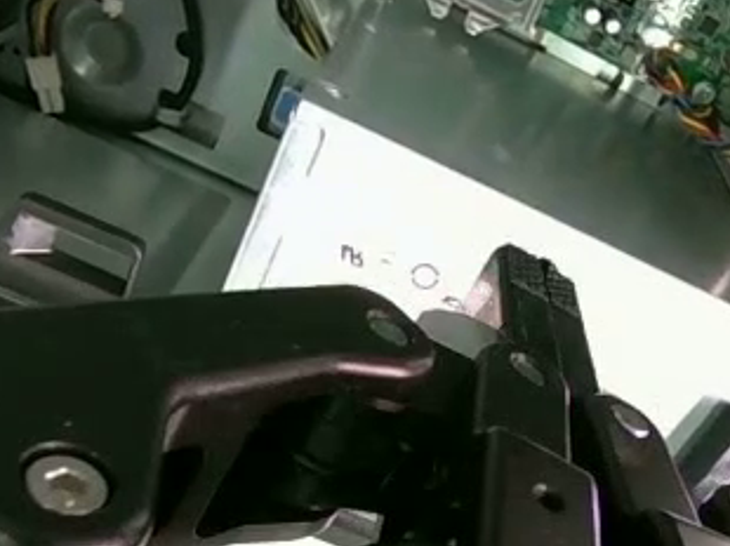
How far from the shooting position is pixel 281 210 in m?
0.213

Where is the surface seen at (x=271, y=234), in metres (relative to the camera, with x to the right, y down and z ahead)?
(-0.020, -0.008, 0.216)

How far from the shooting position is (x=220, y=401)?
3.69 inches

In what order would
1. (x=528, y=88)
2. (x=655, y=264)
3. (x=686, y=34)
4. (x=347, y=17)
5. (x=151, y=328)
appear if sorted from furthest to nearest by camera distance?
(x=347, y=17)
(x=686, y=34)
(x=528, y=88)
(x=655, y=264)
(x=151, y=328)

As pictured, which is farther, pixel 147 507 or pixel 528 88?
pixel 528 88

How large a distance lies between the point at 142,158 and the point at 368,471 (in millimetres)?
274

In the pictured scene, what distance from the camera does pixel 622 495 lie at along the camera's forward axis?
10.6 cm

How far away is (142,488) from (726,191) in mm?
252

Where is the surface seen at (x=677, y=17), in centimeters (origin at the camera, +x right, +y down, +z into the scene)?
(10.5, -8.6, 31.3)

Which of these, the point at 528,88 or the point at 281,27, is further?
the point at 281,27

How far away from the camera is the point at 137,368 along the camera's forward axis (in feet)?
0.294

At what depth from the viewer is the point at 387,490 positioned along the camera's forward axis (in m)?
0.113

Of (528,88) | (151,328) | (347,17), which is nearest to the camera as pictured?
(151,328)

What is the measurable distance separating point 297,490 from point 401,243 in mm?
111

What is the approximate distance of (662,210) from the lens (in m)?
0.244

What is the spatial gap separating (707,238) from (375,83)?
3.73 inches

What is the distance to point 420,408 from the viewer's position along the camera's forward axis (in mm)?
113

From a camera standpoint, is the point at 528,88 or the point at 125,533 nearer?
the point at 125,533

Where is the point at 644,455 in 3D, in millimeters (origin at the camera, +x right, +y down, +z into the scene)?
(36, 24, 116)

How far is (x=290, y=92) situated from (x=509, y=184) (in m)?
0.164

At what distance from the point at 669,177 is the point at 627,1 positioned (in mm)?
71

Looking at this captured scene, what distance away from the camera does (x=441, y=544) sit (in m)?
0.091

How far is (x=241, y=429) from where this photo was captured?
0.099m
